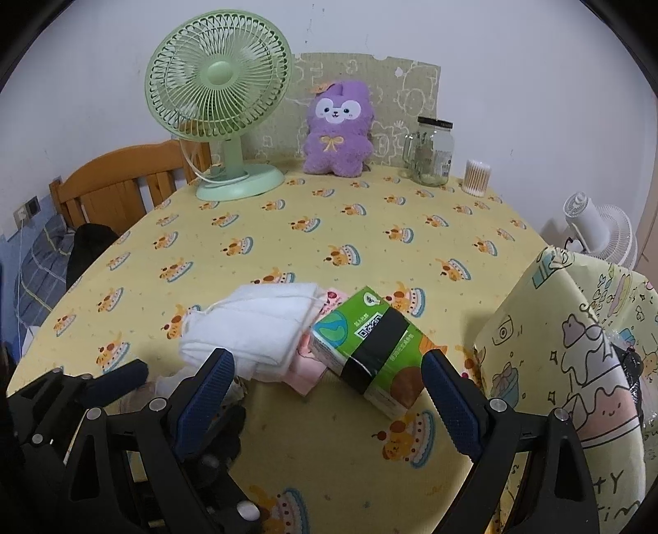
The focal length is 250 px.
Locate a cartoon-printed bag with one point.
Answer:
(576,349)

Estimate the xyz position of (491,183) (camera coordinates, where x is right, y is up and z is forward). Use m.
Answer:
(0.432, 0.262, 0.528)

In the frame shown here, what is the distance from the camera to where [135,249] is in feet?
0.90

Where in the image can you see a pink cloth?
(313, 366)

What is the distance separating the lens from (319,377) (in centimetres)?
14.7

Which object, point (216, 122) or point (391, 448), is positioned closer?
point (391, 448)

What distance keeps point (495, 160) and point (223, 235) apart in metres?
0.64

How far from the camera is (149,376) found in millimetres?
143

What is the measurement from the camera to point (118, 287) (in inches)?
8.49

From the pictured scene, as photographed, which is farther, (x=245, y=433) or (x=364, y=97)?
(x=364, y=97)

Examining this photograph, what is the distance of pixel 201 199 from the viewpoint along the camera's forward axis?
1.300 feet

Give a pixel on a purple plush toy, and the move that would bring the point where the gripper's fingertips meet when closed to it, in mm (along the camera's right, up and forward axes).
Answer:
(337, 127), offset (19, 330, 286)

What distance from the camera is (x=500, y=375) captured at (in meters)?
0.12

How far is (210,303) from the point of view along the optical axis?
8.00 inches

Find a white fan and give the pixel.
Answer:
(596,230)

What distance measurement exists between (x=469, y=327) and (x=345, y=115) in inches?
17.05

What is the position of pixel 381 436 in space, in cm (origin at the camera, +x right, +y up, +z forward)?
(3.1, -8.8, 12.3)

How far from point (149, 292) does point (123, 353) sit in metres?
0.07

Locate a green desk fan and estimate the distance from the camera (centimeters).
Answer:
(222,115), 27.5 centimeters

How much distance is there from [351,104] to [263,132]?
0.758 feet

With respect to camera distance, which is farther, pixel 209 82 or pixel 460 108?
pixel 460 108

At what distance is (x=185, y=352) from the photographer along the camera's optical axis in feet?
0.41

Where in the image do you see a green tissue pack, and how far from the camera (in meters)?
[370, 349], 0.136 meters
